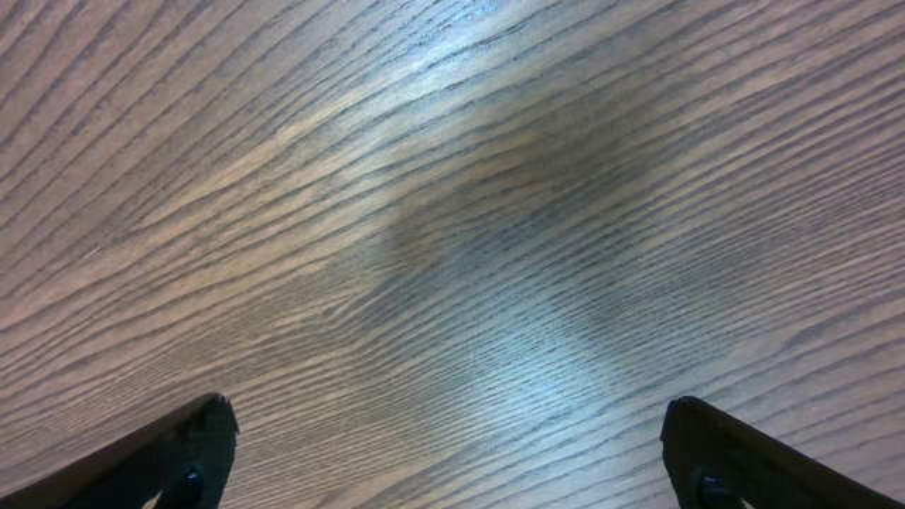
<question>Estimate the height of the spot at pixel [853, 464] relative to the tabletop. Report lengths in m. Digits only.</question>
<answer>0.000</answer>
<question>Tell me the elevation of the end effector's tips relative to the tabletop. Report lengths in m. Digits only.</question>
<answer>0.098</answer>
